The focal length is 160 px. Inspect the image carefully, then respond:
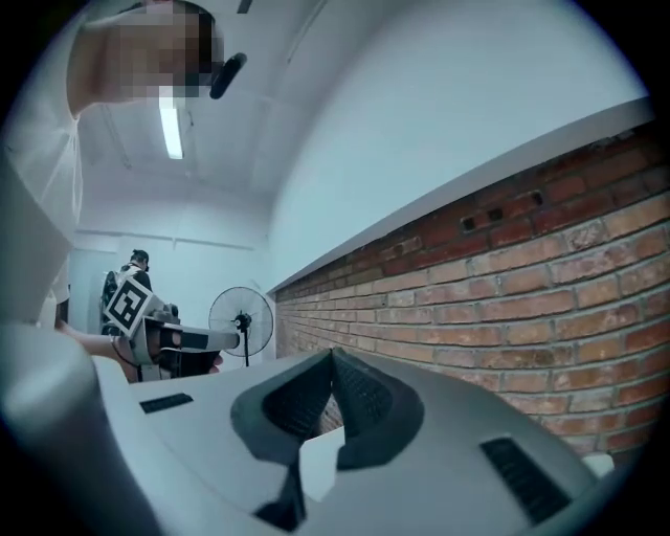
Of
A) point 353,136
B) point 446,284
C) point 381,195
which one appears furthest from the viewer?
point 353,136

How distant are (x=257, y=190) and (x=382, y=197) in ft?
8.834

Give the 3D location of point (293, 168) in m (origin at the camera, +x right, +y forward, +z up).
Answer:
(-0.452, 1.551, 1.134)

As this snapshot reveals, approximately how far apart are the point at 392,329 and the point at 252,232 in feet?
8.249

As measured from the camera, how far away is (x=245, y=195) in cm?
240.5

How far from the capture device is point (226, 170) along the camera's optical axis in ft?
6.189

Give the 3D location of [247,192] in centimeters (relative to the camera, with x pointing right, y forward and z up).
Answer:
(-152.1, 240.9, 136.9)

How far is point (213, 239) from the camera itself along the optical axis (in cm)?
201.6

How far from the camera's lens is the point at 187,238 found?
5.950ft

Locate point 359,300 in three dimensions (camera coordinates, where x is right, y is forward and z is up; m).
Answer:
(0.114, 0.702, -0.140)

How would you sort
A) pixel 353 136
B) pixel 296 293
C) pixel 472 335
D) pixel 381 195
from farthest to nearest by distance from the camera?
pixel 296 293 > pixel 353 136 > pixel 381 195 > pixel 472 335

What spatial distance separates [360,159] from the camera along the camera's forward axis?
1.824 ft

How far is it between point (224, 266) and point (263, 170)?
1531 mm

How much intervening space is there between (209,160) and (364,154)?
2.479 m

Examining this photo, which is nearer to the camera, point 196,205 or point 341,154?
point 341,154

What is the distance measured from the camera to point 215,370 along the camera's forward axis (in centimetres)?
18.3

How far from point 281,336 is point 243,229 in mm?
1733

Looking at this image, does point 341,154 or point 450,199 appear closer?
point 450,199

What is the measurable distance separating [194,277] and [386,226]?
249.3 cm

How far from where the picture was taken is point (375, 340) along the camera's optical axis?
59.4 centimetres

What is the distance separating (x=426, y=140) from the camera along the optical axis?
315 mm

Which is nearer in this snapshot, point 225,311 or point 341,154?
point 341,154

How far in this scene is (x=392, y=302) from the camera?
0.552 m
